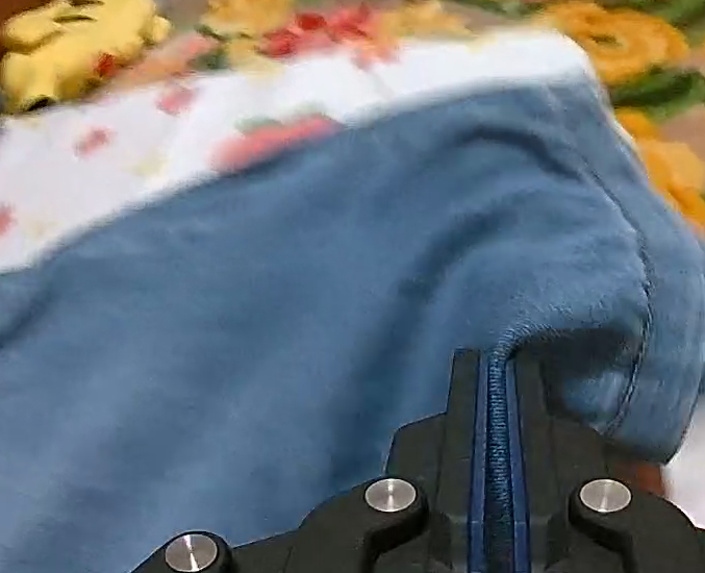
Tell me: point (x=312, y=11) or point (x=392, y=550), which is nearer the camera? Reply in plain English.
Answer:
For point (x=312, y=11) versus point (x=392, y=550), closer to the camera is point (x=392, y=550).
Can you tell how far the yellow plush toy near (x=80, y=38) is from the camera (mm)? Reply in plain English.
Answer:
The camera is separated from the yellow plush toy near (x=80, y=38) by 969 mm.
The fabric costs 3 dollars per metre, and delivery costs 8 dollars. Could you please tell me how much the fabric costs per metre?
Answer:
3 dollars per metre
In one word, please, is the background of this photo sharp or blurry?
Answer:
Blurry
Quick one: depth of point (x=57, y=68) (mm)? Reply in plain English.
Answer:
Point (x=57, y=68) lies at roughly 924 mm from the camera.
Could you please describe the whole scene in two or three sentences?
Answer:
A black gripper with blue inner pads is pinching a fold of blue fabric that has a stitched hem. Under it is a white cloth with pink and red printed shapes, lying on a colourful floral-patterned surface. A yellow object is partly visible in the top left corner.
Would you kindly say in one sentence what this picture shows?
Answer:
A black gripper is holding a fold of blue fabric above a white printed cloth and a bright floral surface.
